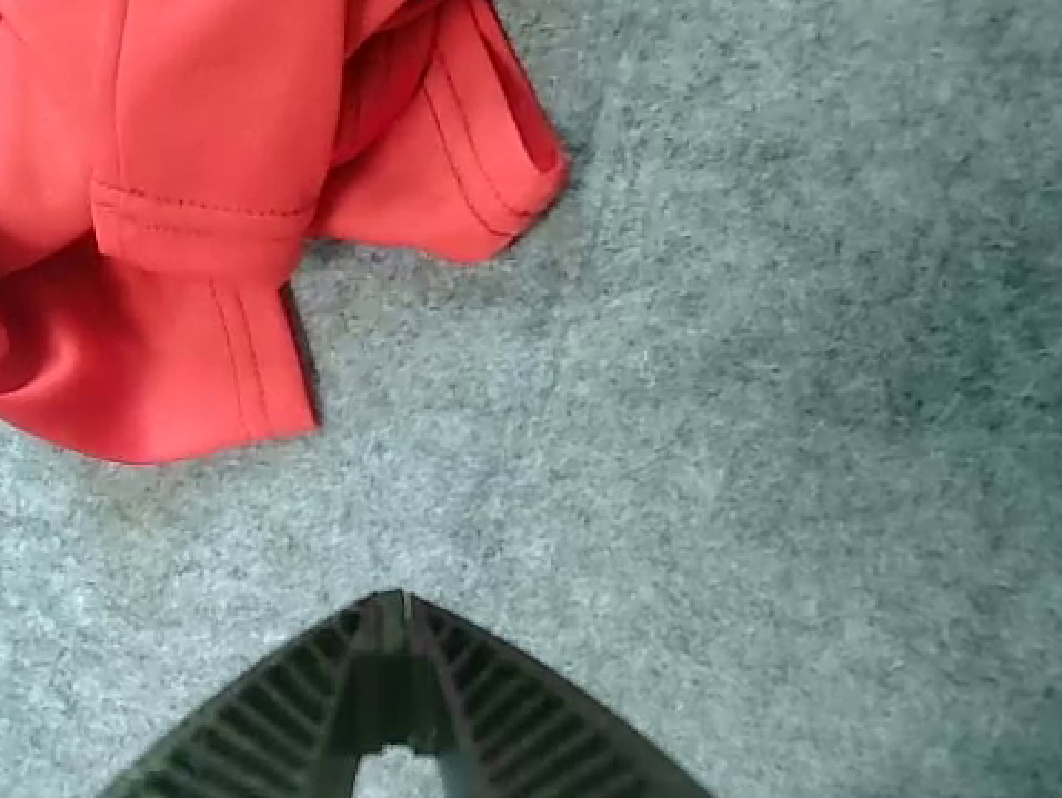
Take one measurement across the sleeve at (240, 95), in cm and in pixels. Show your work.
Physical span ~ 4.7 cm
Endpoints: (100, 87), (335, 102)
Apparent span = sqrt((335 - 100)**2 + (102 - 87)**2) = 235 px
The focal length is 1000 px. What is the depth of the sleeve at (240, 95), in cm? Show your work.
Depth = focal length * physical span / apparent span = 1000 * 4.7 / 235 = 20.0 cm
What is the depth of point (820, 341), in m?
0.232
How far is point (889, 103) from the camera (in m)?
0.226
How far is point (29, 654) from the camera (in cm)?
27.9
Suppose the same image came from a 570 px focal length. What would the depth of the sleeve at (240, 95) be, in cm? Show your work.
Depth = focal length * physical span / apparent span = 570 * 4.7 / 235 = 11.4 cm
